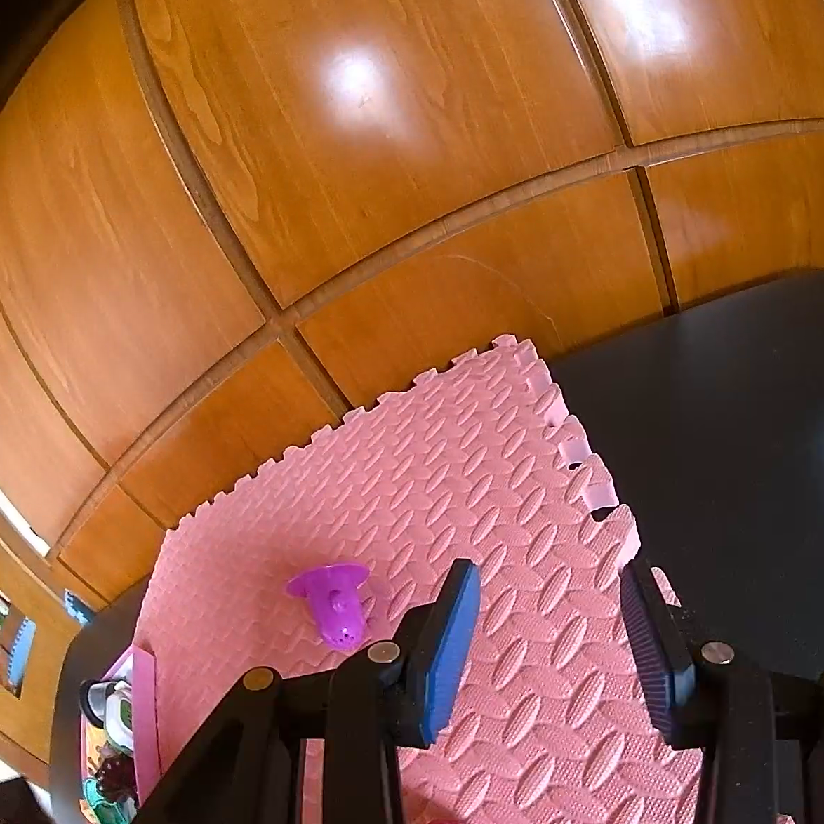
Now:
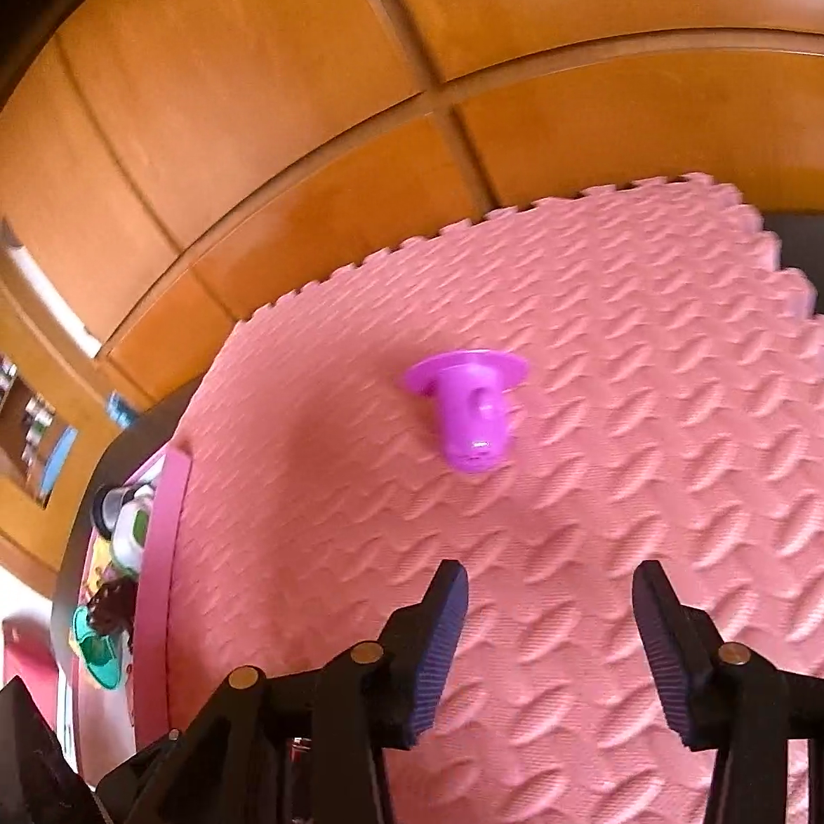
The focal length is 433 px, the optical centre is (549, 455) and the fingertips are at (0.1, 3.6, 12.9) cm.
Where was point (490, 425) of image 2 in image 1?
[345, 615]
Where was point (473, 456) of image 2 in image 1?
[340, 638]
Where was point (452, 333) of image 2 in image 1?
[325, 538]
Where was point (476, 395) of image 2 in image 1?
[331, 596]
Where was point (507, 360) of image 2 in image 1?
[351, 566]
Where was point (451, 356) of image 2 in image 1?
[316, 569]
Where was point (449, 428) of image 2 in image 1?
[321, 620]
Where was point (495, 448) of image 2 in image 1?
[352, 631]
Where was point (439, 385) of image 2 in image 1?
[309, 590]
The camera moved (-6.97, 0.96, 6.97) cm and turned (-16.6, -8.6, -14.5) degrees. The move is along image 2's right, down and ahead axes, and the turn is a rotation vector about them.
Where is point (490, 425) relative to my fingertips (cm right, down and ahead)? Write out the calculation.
Match in image 1: (345, 615)
Lens distortion: too large to triangulate
Depth ≈ 17.8 cm
Right of the camera = (x − centre x) × depth ÷ focal length = (490 − 549) × 17.8 ÷ 433 = -2.4 cm
Down from the camera = (y − centre y) × depth ÷ focal length = (425 − 455) × 17.8 ÷ 433 = -1.2 cm
Offset = (right, down, depth) − fingertips = (-2.4, -1.2, 17.8) − (0.1, 3.6, 12.9) = (-2.5, -4.8, 4.9) cm
Between the fingers? no
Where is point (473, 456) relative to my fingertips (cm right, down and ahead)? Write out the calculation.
Match in image 1: (340, 638)
Lens distortion: too large to triangulate
Depth ≈ 18.0 cm
Right of the camera = (x − centre x) × depth ÷ focal length = (473 − 549) × 18.0 ÷ 433 = -3.2 cm
Down from the camera = (y − centre y) × depth ÷ focal length = (456 − 455) × 18.0 ÷ 433 = 0.0 cm
Offset = (right, down, depth) − fingertips = (-3.2, 0.0, 18.0) − (0.1, 3.6, 12.9) = (-3.3, -3.6, 5.1) cm
Between the fingers? no
